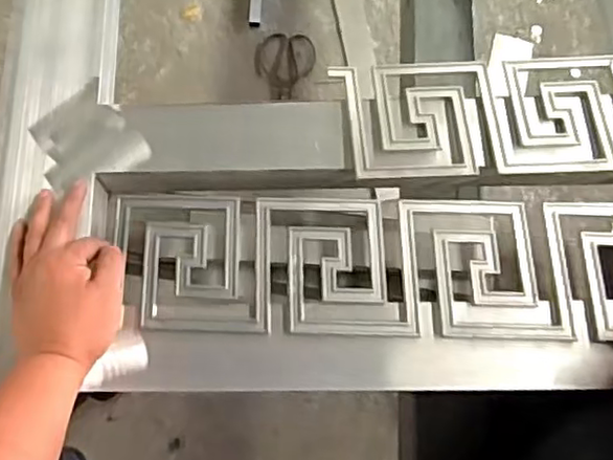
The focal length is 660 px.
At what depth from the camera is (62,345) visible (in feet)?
1.66

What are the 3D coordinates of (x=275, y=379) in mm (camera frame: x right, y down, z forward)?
(-31, 119, 579)

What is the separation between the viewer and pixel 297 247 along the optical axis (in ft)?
1.96

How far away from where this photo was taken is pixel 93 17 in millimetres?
636

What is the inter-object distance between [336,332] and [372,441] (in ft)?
1.69

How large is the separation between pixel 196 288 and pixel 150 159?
0.13 meters

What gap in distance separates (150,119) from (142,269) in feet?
0.48

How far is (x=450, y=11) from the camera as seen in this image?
0.83m

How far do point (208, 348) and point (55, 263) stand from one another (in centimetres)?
14.8

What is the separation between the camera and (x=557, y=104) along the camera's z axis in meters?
0.64

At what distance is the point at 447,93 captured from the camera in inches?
25.06

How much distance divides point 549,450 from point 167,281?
33.5cm

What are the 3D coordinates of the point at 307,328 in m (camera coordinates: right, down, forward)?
(-0.005, 0.079, 0.586)

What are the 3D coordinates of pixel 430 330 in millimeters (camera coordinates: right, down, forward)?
(98, 78, 593)

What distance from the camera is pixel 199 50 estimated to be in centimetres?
116.4

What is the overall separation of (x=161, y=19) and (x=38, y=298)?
2.632 ft

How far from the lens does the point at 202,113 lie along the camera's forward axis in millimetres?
629

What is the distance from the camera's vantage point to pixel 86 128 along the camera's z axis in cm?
60.0
